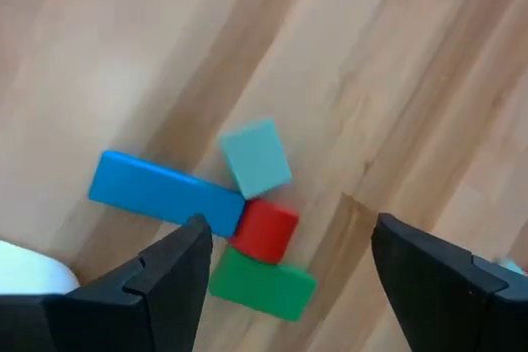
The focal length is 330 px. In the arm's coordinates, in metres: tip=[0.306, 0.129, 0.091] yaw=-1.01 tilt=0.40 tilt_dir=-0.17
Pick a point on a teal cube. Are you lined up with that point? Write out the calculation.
Teal cube: at (257, 158)
Going straight down, the gripper lands at: (245, 202)
Gap right in the image ≈ 0.006 m
Gap up in the image ≈ 0.023 m
Image right, in the arm's axes = (cos(yaw), sin(yaw)) = (cos(-1.01), sin(-1.01)) = (0.532, -0.847)
Image up, in the arm's axes = (-sin(yaw), cos(yaw)) = (0.847, 0.532)
Move = gap right × image right + gap up × image up = 0.006 × (0.532, -0.847) + 0.023 × (0.847, 0.532) = (0.023, 0.007) m
Goal = tip + move = (0.306, 0.129) + (0.023, 0.007) = (0.329, 0.136) m
Length of the move = √(0.023² + 0.007²) = 0.024 m
Lined up (within 0.02 m)? 0.024 ≥ 0.02, so no
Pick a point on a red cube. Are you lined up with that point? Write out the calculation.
Red cube: at (265, 230)
Going straight down, the gripper lands at: (245, 202)
Gap right in the image ≈ 0.012 m
Gap up in the image ≈ -0.017 m
Image right, in the arm's axes = (cos(yaw), sin(yaw)) = (cos(-1.01), sin(-1.01)) = (0.532, -0.847)
Image up, in the arm's axes = (-sin(yaw), cos(yaw)) = (0.847, 0.532)
Move = gap right × image right + gap up × image up = 0.012 × (0.532, -0.847) + (-0.017) × (0.847, 0.532) = (-0.008, -0.019) m
Goal = tip + move = (0.306, 0.129) + (-0.008, -0.019) = (0.298, 0.110) m
Length of the move = √((-0.008)² + (-0.019)²) = 0.021 m
Lined up (within 0.02 m)? 0.021 ≥ 0.02, so no
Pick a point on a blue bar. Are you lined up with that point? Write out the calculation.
Blue bar: at (167, 193)
Going straight down, the gripper lands at: (245, 202)
Gap right in the image ≈ -0.041 m
Gap up in the image ≈ 0.007 m
Image right, in the arm's axes = (cos(yaw), sin(yaw)) = (cos(-1.01), sin(-1.01)) = (0.532, -0.847)
Image up, in the arm's axes = (-sin(yaw), cos(yaw)) = (0.847, 0.532)
Move = gap right × image right + gap up × image up = -0.041 × (0.532, -0.847) + 0.007 × (0.847, 0.532) = (-0.016, 0.038) m
Goal = tip + move = (0.306, 0.129) + (-0.016, 0.038) = (0.290, 0.167) m
Length of the move = √((-0.016)² + 0.038²) = 0.041 m
Lined up (within 0.02 m)? 0.041 ≥ 0.02, so no
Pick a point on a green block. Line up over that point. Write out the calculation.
Green block: at (262, 283)
Going straight down, the gripper lands at: (245, 202)
Gap right in the image ≈ 0.011 m
Gap up in the image ≈ -0.050 m
Image right, in the arm's axes = (cos(yaw), sin(yaw)) = (cos(-1.01), sin(-1.01)) = (0.532, -0.847)
Image up, in the arm's axes = (-sin(yaw), cos(yaw)) = (0.847, 0.532)
Move = gap right × image right + gap up × image up = 0.011 × (0.532, -0.847) + (-0.050) × (0.847, 0.532) = (-0.036, -0.036) m
Goal = tip + move = (0.306, 0.129) + (-0.036, -0.036) = (0.270, 0.093) m
Length of the move = √((-0.036)² + (-0.036)²) = 0.051 m
Lined up before the move (within 0.02 m)? 0.051 ≥ 0.02, so no
